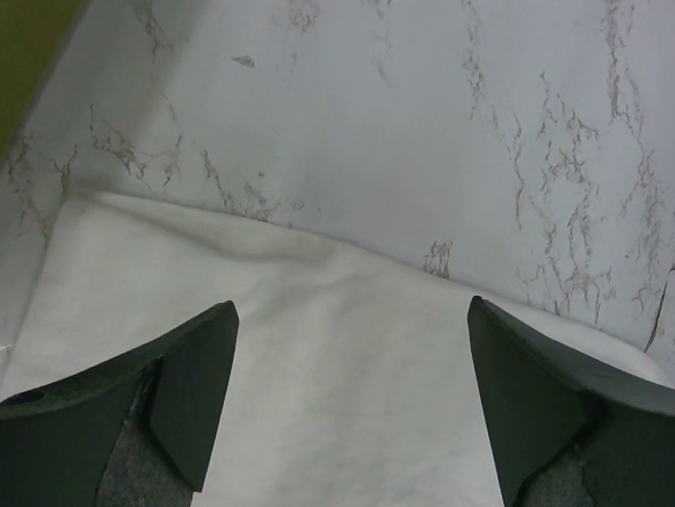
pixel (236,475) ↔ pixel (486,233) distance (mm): 195
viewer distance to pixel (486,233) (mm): 267
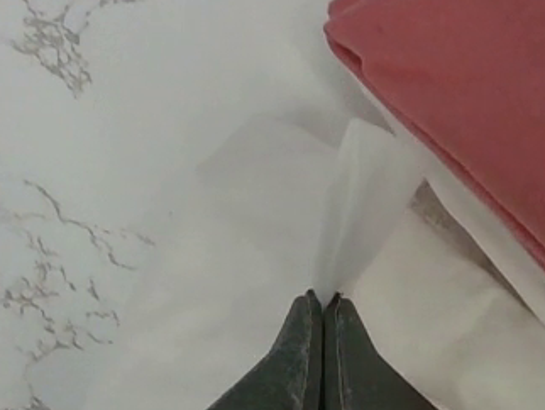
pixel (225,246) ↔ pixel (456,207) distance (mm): 101
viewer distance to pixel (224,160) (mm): 297
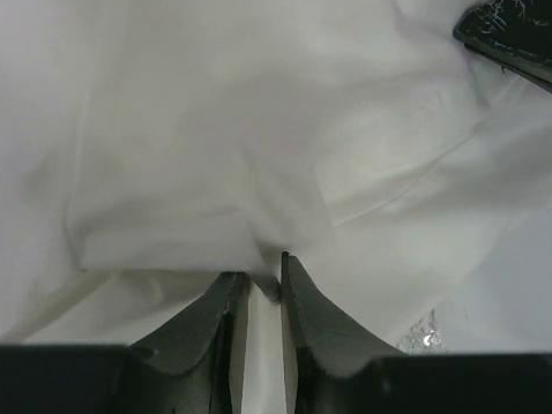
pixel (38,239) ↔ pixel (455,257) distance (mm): 162
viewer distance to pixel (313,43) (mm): 167
